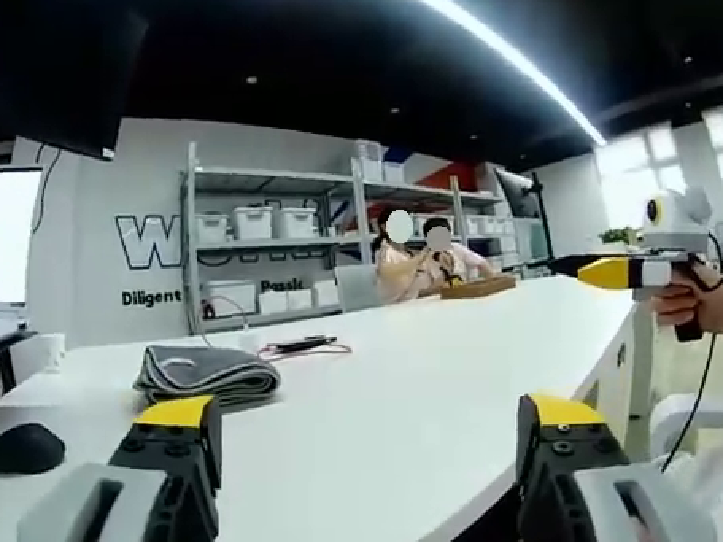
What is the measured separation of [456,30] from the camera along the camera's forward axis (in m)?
2.236

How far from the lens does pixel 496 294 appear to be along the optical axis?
1.402 meters

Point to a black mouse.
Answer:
[23,449]

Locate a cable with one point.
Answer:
(302, 342)

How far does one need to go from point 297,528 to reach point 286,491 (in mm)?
47

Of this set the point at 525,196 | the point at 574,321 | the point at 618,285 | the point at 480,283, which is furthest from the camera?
the point at 525,196

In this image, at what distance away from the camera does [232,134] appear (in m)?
2.946

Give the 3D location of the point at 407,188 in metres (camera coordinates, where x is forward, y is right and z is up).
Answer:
(3.432, 0.482, 0.862)

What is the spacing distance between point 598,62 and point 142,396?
4.401m

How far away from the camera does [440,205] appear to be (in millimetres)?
4114

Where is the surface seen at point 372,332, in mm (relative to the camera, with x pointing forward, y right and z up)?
(919, 30, -171)

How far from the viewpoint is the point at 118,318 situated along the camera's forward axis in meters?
2.199

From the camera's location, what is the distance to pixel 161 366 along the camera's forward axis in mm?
391

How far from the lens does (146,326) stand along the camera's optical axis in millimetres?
2371

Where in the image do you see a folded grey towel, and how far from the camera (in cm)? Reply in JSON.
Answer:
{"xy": [208, 374], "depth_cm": 38.4}

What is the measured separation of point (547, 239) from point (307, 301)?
2.015m

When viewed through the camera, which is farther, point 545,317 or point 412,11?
point 412,11

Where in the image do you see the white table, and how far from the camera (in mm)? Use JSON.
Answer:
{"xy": [421, 382], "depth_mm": 437}

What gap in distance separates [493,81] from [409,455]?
374.1 centimetres

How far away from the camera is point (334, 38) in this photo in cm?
220.5

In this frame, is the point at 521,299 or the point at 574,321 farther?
the point at 521,299
